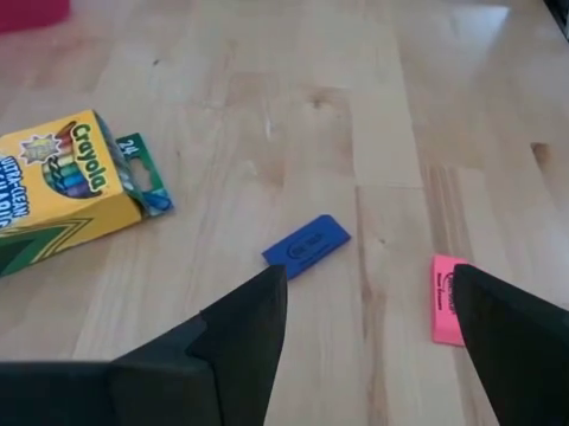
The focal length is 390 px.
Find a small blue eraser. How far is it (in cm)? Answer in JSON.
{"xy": [295, 253], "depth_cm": 21.5}
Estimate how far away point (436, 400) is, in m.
0.186
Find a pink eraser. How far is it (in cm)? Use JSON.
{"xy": [446, 329], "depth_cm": 20.2}
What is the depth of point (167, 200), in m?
0.225
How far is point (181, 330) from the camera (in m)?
0.068
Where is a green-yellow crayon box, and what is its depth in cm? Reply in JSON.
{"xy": [48, 193], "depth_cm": 19.4}
